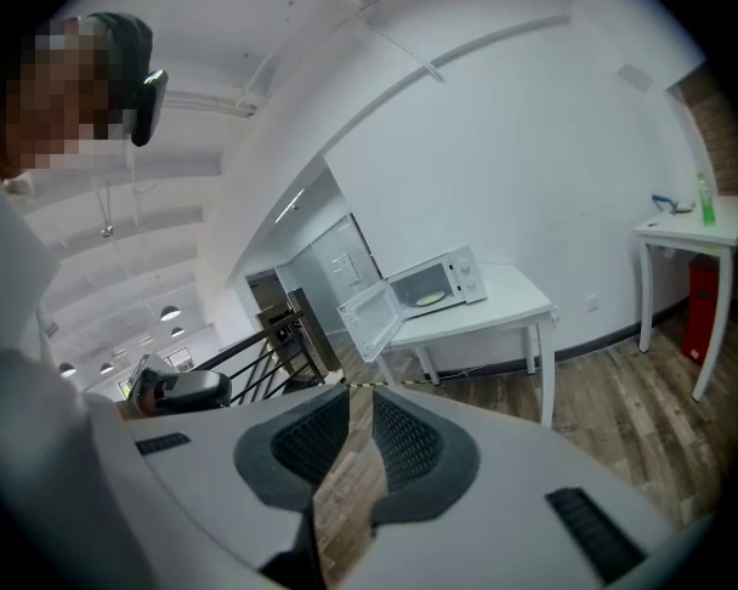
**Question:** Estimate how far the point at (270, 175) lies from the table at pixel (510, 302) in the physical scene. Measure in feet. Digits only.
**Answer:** 7.6

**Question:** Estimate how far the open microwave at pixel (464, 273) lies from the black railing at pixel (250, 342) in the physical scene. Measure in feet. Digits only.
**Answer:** 6.3

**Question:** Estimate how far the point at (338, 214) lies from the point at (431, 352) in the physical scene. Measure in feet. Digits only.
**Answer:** 11.2

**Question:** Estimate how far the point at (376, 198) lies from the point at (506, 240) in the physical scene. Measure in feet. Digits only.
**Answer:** 3.0

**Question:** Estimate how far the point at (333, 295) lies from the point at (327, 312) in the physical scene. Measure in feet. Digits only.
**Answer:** 2.0

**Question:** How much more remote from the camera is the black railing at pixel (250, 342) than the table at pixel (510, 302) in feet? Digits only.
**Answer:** 3.3

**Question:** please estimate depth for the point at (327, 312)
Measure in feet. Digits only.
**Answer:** 16.3

